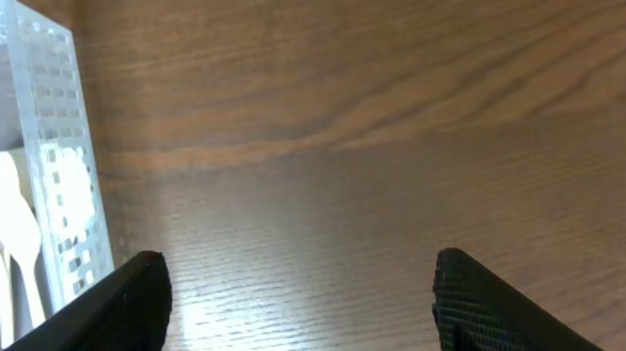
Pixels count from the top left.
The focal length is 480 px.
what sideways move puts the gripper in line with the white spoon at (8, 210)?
20.5 centimeters left
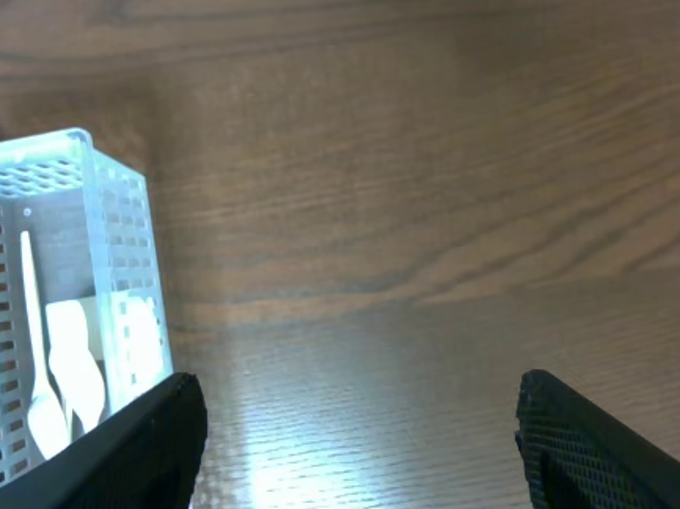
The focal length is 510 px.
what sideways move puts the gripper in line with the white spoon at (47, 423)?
20.9 centimeters left
